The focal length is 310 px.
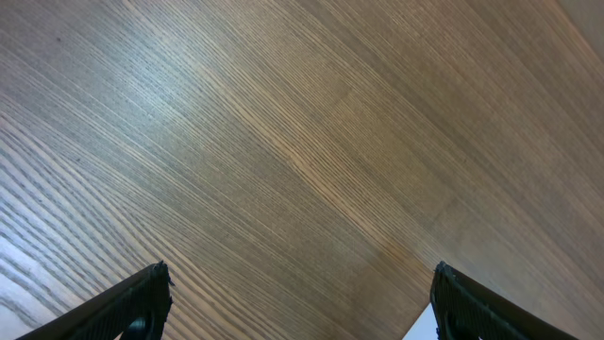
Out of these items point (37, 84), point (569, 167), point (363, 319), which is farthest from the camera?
point (569, 167)

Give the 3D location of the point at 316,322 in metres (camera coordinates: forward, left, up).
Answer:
(0.292, -0.013, -0.145)

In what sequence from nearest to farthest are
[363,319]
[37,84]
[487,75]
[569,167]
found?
[37,84], [363,319], [487,75], [569,167]

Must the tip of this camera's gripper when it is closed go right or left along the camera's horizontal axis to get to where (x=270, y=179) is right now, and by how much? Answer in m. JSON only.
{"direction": "left", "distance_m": 0.029}

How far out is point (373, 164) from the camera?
312 millimetres

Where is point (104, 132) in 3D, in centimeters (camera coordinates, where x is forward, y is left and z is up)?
(25.2, 16.5, 3.1)

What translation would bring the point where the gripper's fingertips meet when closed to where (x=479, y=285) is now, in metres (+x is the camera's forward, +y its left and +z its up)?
(-0.019, -0.046, 0.005)

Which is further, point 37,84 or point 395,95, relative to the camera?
point 395,95

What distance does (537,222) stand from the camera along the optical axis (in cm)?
36.3

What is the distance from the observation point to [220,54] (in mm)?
278

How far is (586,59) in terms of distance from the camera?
391 millimetres

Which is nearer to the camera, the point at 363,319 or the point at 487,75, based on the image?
the point at 363,319

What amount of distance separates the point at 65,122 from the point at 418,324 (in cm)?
37.6

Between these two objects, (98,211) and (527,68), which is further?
(527,68)

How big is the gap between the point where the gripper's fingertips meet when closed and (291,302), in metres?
0.212

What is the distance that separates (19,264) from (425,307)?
1.203ft

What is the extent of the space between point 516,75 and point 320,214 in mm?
293

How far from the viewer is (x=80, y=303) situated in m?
0.245

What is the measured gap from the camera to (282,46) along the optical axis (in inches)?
11.54

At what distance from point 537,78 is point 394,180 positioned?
9.18 inches

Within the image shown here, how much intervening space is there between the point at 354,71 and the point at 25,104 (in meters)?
0.284

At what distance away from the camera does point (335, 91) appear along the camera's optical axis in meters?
0.305

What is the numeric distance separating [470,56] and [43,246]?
1.484 ft

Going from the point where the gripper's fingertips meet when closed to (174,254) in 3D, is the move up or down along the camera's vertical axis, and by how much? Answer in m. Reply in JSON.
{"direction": "down", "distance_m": 0.038}

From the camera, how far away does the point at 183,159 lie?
0.267 m

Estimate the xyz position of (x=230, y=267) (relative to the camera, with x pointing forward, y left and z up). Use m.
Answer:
(0.274, 0.065, -0.087)

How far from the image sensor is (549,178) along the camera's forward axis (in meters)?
0.370
